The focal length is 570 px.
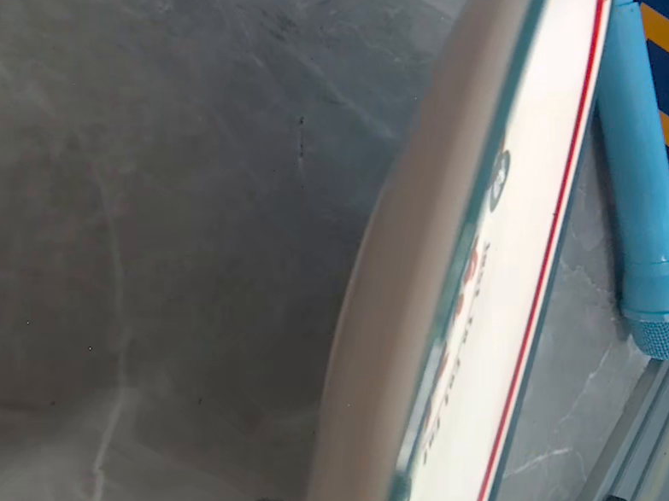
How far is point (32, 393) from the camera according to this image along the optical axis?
0.130m

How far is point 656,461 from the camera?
45.7 centimetres

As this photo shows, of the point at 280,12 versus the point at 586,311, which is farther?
the point at 586,311

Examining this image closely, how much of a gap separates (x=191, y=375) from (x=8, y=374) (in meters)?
0.048

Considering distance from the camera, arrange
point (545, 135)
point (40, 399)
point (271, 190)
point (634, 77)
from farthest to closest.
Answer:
point (634, 77), point (271, 190), point (545, 135), point (40, 399)

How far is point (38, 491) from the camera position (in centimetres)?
13.1

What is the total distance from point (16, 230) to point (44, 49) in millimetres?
40

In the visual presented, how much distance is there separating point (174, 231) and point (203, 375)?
3.9cm

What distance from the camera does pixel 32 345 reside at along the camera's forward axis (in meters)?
0.129

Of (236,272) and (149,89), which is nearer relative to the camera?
(149,89)

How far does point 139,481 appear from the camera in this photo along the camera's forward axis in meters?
0.149

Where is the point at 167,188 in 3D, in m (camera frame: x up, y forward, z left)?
(0.016, 0.153, 0.046)

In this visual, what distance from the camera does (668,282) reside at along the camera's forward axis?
376 millimetres

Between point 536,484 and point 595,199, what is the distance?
0.173 metres

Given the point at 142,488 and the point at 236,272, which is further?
the point at 236,272

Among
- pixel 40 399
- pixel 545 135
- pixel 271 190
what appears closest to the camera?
pixel 40 399

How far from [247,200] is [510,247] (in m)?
0.078

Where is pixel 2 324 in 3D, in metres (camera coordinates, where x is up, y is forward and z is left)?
(-0.015, 0.125, 0.074)

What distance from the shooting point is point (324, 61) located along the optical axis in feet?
0.647

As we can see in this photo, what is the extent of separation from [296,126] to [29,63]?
8.4 cm

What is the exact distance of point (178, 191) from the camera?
15.6 cm

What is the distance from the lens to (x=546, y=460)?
32.2cm

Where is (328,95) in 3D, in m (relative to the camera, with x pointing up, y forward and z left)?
(0.052, 0.199, 0.003)
